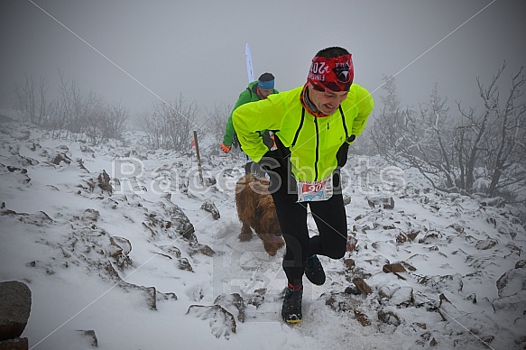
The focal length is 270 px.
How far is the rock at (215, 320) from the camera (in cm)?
212.7
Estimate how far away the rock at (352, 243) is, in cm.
369.3
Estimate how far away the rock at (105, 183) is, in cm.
456.2
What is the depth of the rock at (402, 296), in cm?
248.8
